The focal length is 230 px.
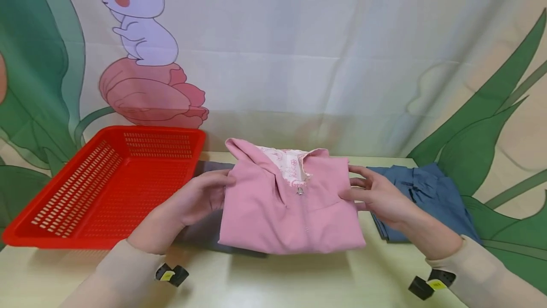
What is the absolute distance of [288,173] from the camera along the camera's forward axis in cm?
44.7

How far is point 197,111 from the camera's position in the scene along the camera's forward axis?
57.2 cm

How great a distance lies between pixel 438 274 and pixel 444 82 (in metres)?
0.475

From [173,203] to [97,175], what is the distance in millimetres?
347

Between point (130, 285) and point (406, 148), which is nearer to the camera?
point (130, 285)

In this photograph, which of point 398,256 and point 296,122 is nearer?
point 398,256

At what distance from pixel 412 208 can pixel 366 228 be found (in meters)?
0.242

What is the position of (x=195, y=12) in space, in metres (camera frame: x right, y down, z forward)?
(-0.149, -0.278, 0.406)

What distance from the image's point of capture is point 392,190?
367mm

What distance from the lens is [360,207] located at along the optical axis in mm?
419

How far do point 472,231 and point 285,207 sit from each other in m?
0.492

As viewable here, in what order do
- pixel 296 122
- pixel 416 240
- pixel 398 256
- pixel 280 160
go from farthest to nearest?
pixel 296 122, pixel 398 256, pixel 280 160, pixel 416 240

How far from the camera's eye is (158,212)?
1.113 feet

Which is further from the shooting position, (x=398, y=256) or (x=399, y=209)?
(x=398, y=256)

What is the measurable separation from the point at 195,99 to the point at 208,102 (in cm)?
3.2

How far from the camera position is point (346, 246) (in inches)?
14.61

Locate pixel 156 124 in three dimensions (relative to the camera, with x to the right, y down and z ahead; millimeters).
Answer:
(-320, -82, 596)

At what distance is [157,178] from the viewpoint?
57.3cm

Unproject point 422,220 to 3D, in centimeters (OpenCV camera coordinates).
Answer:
(20.6, 10.8, 32.9)

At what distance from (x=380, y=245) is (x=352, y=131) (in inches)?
13.22

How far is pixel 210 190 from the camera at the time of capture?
15.65 inches

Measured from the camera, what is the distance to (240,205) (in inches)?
14.03

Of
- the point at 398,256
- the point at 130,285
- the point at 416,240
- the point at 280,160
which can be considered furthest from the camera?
the point at 398,256
